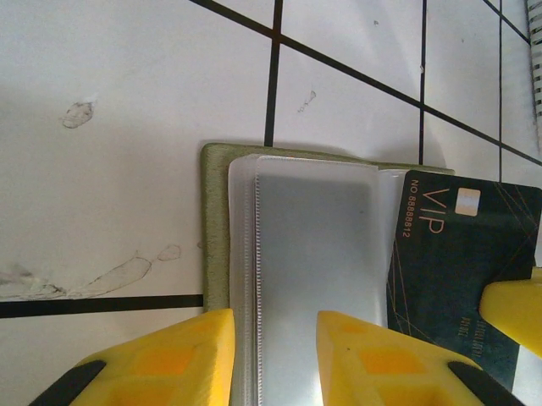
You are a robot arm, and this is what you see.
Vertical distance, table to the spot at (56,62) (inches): 0.0
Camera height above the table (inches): 4.1
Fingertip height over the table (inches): 1.0
